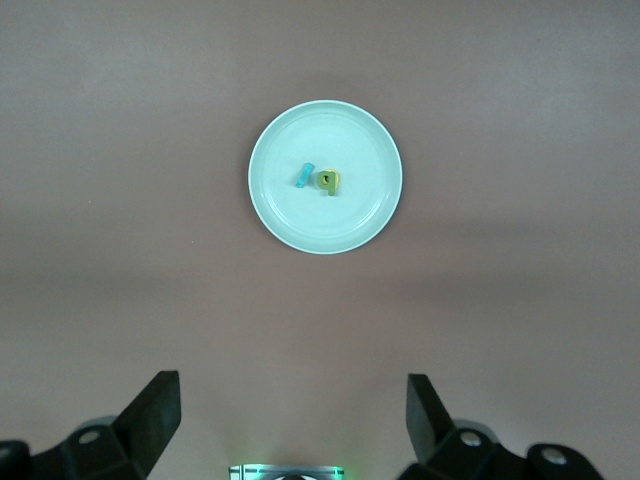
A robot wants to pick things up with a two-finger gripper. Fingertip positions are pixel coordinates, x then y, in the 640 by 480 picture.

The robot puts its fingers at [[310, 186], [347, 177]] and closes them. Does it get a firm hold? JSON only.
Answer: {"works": true}

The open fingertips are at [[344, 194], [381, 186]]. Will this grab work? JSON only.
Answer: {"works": false, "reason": "misses"}

